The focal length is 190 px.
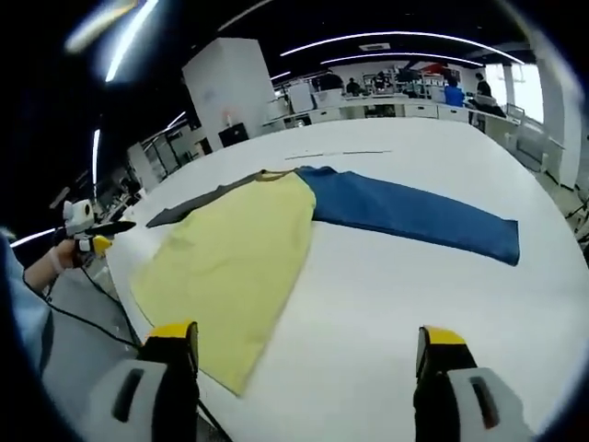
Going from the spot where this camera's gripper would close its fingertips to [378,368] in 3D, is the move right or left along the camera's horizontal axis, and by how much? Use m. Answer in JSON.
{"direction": "right", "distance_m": 0.043}

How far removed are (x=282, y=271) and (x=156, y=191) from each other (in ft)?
4.247

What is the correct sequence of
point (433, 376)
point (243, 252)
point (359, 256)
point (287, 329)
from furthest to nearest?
point (243, 252), point (359, 256), point (287, 329), point (433, 376)

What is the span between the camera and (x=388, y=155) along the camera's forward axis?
0.403 m

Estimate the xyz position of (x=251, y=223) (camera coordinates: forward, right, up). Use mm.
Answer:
(305, -85, 19)

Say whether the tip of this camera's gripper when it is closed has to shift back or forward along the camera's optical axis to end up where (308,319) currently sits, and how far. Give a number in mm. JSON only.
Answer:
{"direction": "forward", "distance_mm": 29}

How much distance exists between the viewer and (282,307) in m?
0.173

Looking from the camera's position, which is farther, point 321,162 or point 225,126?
point 225,126

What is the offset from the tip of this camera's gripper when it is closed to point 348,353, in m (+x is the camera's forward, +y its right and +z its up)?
(-0.002, 0.022, -0.035)

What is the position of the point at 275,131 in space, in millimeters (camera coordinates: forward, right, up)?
(2791, -462, 1672)

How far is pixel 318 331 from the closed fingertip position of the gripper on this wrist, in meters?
0.031

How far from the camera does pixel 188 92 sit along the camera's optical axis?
7.548 ft

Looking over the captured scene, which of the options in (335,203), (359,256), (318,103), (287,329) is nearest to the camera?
(287,329)

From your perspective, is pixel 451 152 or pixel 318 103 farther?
pixel 318 103

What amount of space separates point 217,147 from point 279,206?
10.420 feet

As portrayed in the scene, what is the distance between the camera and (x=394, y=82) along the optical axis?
143.70 inches

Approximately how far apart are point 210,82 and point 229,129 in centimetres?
101.3

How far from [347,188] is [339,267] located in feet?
0.567

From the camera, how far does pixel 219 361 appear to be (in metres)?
0.141

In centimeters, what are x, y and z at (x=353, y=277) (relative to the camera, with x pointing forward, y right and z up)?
(17.6, 4.7, -4.0)

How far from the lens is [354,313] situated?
149 millimetres

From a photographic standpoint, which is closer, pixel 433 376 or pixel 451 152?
pixel 433 376

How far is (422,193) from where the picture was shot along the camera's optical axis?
259mm

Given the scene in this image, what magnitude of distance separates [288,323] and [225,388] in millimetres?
88

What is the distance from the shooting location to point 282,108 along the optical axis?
2.253 m

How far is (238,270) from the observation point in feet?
0.739

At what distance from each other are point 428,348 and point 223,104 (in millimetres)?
3255
